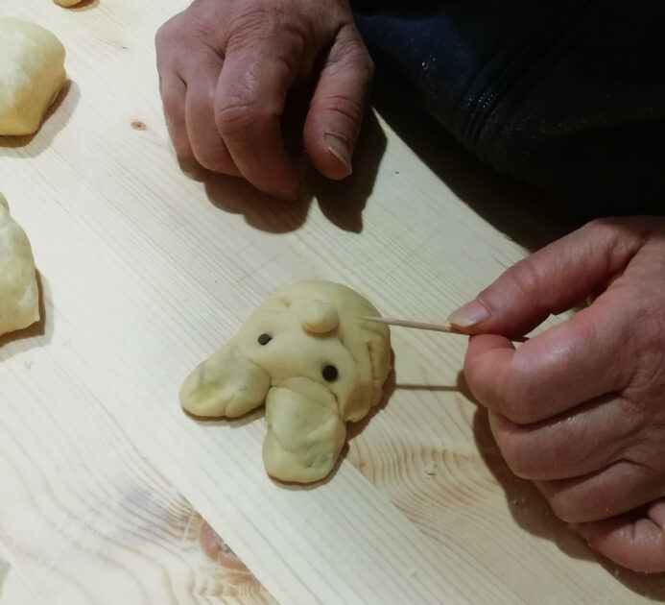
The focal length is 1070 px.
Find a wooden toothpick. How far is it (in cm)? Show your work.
Position in the image: (425, 326)
Endpoints: (362, 317), (525, 340)
Apparent size = √((525 - 362)² + (340 - 317)²) = 165 px
Actual size ≈ 6.4 cm
Depth = focal length × actual size / apparent size = 1070 × 6.4 / 165 = 41.5 cm
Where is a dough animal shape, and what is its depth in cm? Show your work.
Position in the image: (297, 375)
Endpoints: (205, 416), (370, 304)
Apparent size = √((370 - 205)² + (416 - 304)²) = 199 px
Actual size ≈ 7.6 cm
Depth = focal length × actual size / apparent size = 1070 × 7.6 / 199 = 40.9 cm
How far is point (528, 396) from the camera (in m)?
0.375
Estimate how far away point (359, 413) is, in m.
0.413
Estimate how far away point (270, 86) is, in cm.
44.9
